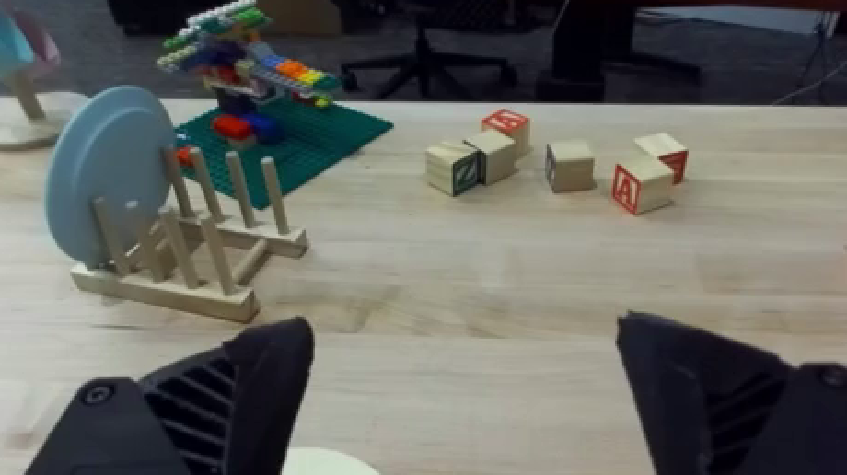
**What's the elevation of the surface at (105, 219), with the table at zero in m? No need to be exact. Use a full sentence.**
The surface at (105, 219) is 0.06 m above the table.

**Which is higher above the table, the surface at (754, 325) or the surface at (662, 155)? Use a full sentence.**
The one that's higher is the surface at (662, 155).

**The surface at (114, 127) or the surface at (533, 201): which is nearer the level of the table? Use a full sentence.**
The one that's lower is the surface at (533, 201).

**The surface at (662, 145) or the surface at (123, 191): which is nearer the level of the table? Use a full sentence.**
The one that's lower is the surface at (662, 145).

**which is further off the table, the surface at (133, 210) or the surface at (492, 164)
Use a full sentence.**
The one that's higher is the surface at (133, 210).

